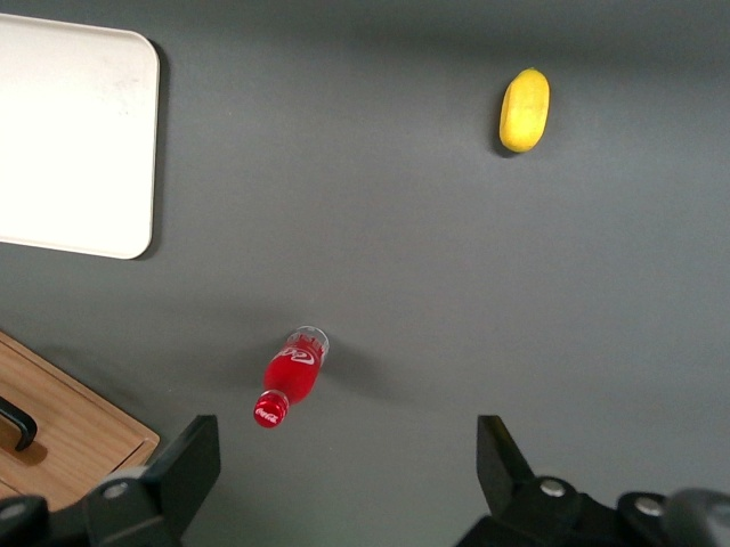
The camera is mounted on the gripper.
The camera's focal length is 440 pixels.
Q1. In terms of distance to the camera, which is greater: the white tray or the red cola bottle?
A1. the white tray

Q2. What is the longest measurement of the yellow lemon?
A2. 0.091 meters

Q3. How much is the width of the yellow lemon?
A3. 0.051 meters

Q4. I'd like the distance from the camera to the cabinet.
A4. 0.538 meters

